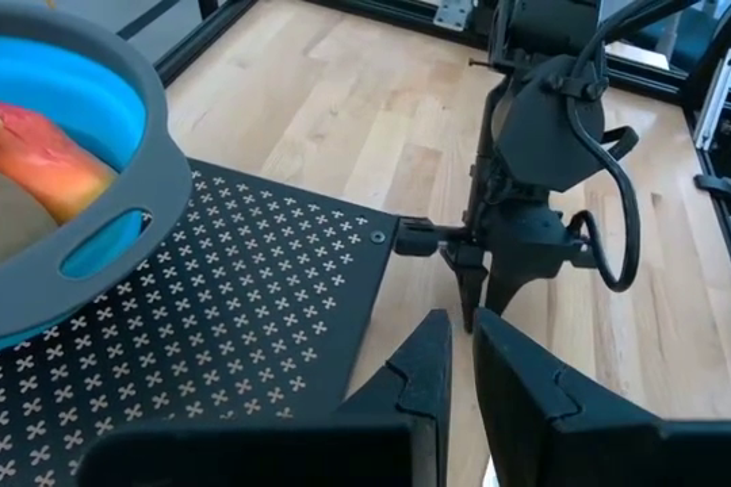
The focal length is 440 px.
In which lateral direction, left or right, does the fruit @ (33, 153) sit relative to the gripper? left
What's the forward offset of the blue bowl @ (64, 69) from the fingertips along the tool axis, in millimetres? 155 mm
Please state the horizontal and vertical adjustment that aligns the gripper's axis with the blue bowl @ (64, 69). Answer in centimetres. left 20 cm, up 7 cm
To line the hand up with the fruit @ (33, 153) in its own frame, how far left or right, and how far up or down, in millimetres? left 187 mm, up 28 mm
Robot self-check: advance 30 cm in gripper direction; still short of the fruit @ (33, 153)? no
